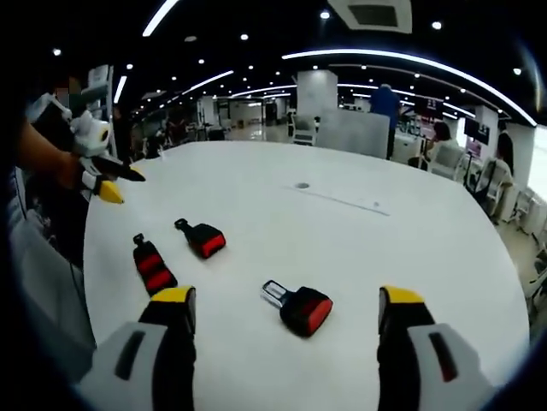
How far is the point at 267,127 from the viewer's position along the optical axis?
5.938m

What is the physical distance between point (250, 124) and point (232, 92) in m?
1.573

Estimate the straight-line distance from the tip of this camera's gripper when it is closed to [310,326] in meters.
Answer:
0.073

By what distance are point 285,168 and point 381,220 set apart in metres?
0.420

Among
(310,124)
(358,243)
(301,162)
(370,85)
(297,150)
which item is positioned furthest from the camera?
(370,85)

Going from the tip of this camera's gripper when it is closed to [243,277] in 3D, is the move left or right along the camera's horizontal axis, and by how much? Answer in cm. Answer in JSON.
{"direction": "left", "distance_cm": 5.8}

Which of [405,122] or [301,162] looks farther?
[405,122]

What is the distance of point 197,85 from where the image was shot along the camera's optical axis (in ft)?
15.804

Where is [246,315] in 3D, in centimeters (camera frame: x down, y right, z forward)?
(12.9, -4.1, 19.0)

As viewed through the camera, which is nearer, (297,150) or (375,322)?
(375,322)

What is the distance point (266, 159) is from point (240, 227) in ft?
1.687

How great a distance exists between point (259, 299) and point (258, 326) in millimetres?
40

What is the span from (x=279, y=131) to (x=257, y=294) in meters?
6.136

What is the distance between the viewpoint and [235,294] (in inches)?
8.55

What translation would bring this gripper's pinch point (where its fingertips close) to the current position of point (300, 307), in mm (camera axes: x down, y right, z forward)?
(44, 17, 48)

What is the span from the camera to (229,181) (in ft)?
1.890

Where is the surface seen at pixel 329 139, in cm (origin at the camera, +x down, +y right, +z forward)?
(-44.9, 31.2, 106.1)

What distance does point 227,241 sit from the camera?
0.313 m

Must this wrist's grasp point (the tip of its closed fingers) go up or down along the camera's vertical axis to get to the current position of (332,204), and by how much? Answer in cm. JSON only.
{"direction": "up", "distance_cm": 7.5}

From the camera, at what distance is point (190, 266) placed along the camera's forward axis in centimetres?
25.6

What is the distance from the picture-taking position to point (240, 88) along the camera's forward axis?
5534mm

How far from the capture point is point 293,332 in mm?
169

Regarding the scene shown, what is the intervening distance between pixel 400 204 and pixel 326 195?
212 mm

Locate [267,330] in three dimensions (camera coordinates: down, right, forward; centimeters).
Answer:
(13.8, -1.4, 17.3)

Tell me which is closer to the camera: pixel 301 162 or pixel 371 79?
pixel 301 162

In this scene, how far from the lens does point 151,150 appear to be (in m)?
1.213

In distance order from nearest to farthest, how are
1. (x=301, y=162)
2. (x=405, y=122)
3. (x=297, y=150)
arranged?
(x=301, y=162), (x=297, y=150), (x=405, y=122)
